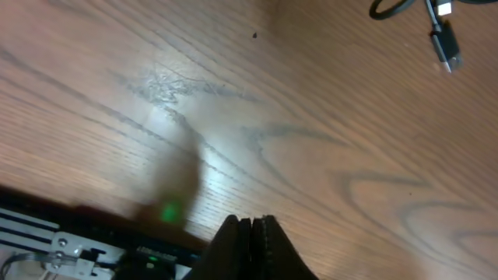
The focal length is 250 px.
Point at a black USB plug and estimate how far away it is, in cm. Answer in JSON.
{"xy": [443, 38], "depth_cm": 20.1}
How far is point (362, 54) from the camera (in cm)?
21.1
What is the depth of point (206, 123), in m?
0.23
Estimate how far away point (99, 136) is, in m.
0.23
